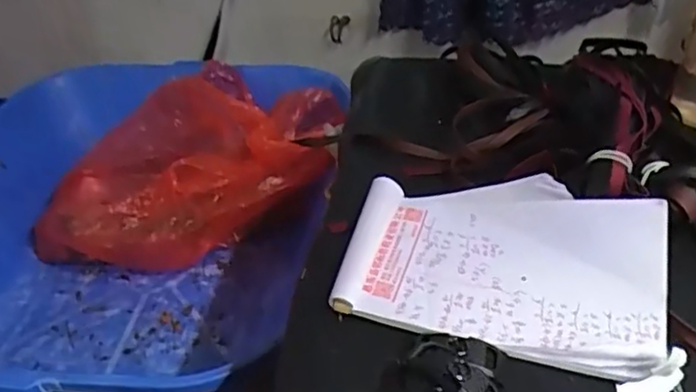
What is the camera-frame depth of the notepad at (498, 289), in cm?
45.0
